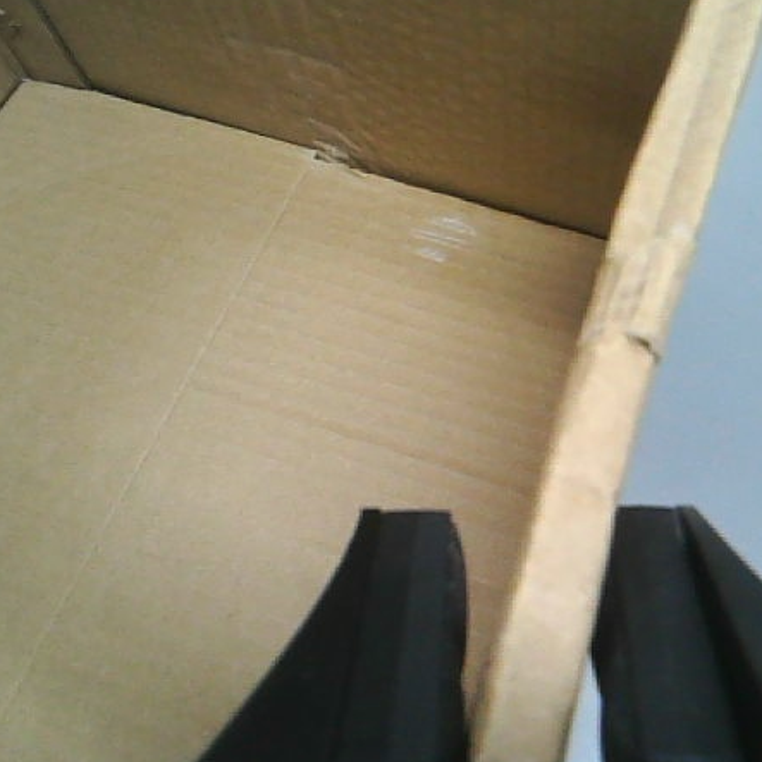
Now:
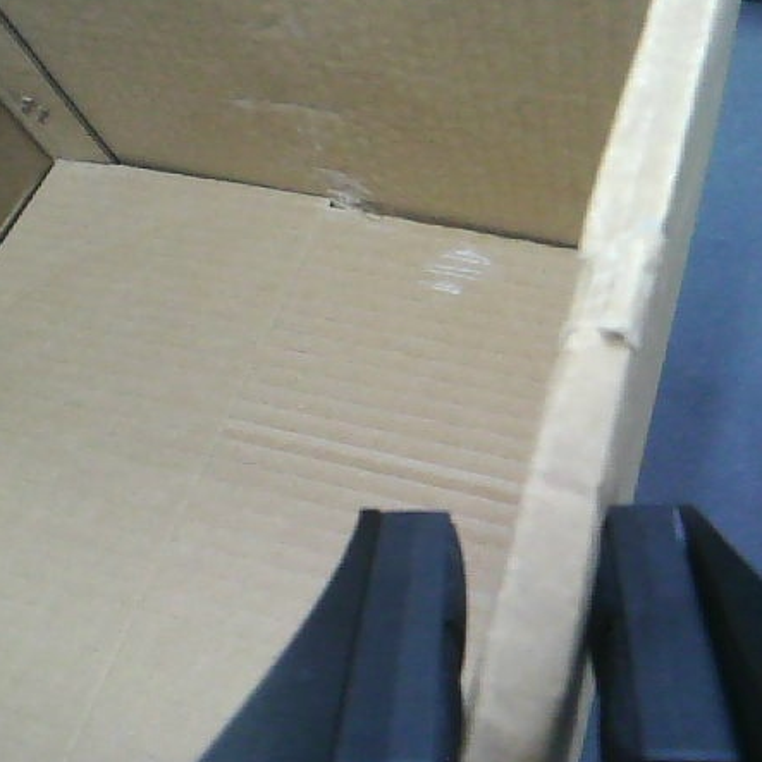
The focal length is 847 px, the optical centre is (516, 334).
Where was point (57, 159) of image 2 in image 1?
[26, 78]
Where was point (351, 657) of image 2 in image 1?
on the gripper
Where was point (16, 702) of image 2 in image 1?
out of view
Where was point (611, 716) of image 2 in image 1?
on the gripper
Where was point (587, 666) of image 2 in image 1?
on the gripper
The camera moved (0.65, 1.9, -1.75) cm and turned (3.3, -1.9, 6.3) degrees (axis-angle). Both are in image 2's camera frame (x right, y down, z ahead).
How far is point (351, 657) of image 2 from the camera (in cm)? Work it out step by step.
Match in image 1: it moves with the camera, so can't triangulate
Depth ≈ 7.9 cm
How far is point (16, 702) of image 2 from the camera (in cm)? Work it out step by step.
Match in image 1: out of view, so can't triangulate
Depth ≈ 28.1 cm
